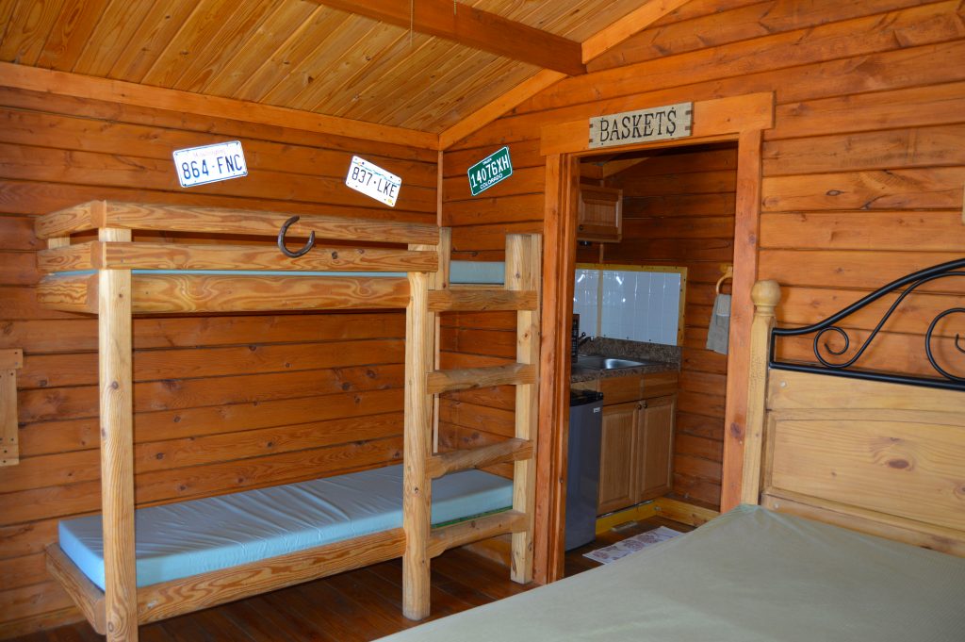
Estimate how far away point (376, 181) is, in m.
4.11
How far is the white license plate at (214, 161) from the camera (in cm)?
352.3
